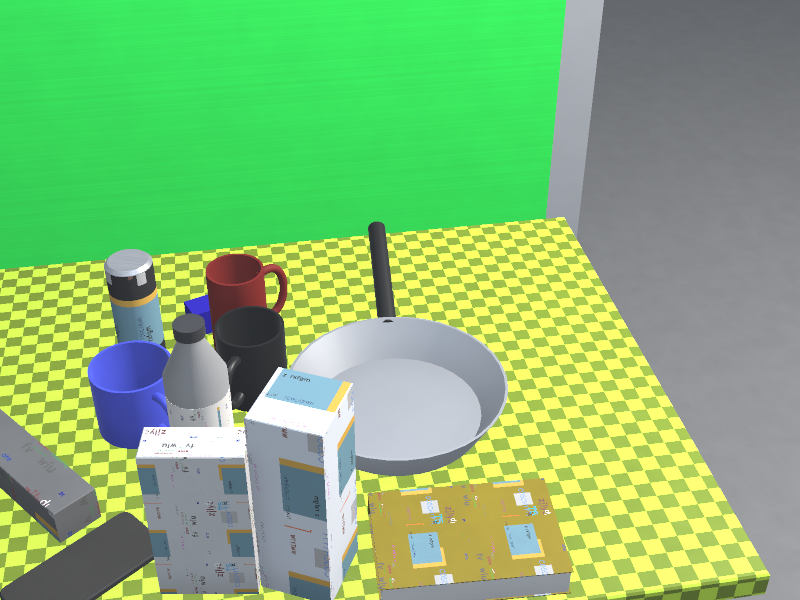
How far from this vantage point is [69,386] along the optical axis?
1251 millimetres

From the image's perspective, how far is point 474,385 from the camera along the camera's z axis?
1.24 meters

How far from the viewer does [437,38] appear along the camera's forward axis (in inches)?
58.39

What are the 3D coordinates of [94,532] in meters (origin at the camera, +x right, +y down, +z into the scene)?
(-0.295, 0.224, 1.062)

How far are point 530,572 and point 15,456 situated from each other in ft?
1.71

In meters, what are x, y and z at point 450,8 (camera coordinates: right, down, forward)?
(0.067, -0.387, 1.462)

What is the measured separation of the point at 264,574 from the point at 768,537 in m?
1.30

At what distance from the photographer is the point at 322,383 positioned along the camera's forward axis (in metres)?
0.93

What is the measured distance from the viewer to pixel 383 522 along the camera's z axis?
3.429 ft

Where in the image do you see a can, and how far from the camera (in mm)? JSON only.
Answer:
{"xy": [134, 297], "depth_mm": 1220}

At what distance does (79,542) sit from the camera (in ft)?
3.45

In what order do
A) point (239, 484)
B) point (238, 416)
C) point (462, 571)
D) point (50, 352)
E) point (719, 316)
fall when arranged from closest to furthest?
point (239, 484), point (462, 571), point (238, 416), point (50, 352), point (719, 316)

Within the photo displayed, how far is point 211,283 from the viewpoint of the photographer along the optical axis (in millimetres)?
1231

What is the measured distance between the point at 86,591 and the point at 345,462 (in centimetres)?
27.3

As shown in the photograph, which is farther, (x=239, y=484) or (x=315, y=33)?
(x=315, y=33)

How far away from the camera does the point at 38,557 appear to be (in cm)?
104.7

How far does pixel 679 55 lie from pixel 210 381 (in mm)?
3123

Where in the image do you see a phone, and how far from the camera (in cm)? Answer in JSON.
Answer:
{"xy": [88, 564], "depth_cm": 103.0}

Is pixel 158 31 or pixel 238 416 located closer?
pixel 238 416
